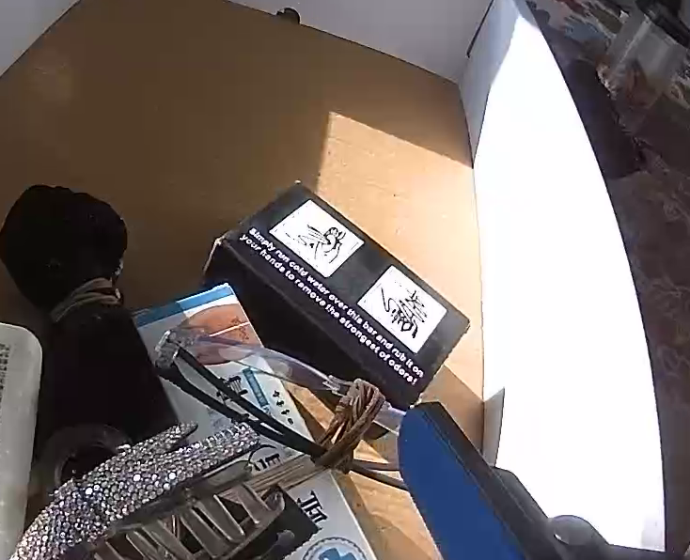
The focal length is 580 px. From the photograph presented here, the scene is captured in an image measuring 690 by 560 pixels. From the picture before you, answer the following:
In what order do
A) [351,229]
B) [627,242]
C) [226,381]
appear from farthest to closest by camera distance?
[627,242], [351,229], [226,381]

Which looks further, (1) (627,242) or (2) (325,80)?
(1) (627,242)

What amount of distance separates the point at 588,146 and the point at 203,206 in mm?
184

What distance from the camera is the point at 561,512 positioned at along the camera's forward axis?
176 mm

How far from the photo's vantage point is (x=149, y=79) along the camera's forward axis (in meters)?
0.31

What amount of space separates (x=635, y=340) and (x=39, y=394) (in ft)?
0.65

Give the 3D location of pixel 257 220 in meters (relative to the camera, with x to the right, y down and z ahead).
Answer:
(-0.035, -0.024, 0.231)

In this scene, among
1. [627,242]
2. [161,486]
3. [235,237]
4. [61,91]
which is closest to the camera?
[161,486]

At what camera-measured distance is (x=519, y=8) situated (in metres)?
0.34

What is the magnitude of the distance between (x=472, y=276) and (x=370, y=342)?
0.379 feet

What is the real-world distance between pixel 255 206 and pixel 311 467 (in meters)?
0.14

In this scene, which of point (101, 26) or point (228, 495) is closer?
point (228, 495)

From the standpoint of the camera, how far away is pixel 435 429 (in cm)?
10.2

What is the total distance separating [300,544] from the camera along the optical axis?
16.1 cm

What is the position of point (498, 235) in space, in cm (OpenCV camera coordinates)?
(8.5, -2.3, 31.0)

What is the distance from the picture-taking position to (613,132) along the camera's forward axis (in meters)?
0.42

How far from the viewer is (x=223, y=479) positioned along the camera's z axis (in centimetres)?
13.8

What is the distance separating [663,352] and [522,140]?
179 millimetres

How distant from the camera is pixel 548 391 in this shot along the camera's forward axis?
0.22 m

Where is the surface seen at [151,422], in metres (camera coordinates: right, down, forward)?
(-0.058, 0.045, 0.167)

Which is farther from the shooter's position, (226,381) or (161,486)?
(226,381)

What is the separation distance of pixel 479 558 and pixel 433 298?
16.5 cm

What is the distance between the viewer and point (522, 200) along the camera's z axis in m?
0.29
